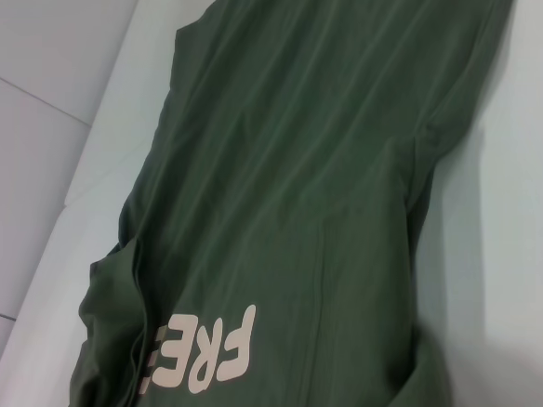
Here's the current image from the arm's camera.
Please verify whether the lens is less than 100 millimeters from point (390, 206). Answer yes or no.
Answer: no
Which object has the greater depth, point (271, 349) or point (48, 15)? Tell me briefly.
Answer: My answer is point (48, 15).
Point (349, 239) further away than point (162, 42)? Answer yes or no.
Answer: no
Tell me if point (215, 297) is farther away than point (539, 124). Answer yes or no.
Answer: yes
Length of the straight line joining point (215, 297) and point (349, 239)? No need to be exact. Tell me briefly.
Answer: Somewhere around 141 millimeters.
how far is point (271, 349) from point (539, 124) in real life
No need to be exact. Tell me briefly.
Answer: Around 185 millimeters, point to point.
